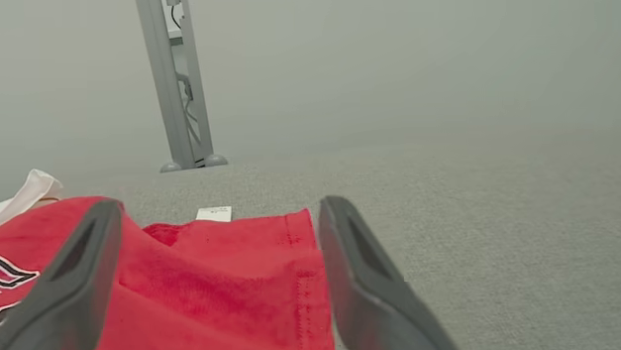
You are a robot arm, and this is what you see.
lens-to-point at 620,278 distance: 29.9 centimeters
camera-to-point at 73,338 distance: 7.4 centimeters
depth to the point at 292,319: 25.4 centimeters
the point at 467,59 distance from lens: 76.7 centimeters
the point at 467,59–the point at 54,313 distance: 76.9 centimeters
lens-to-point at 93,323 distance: 7.9 centimeters
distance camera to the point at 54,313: 6.9 centimeters
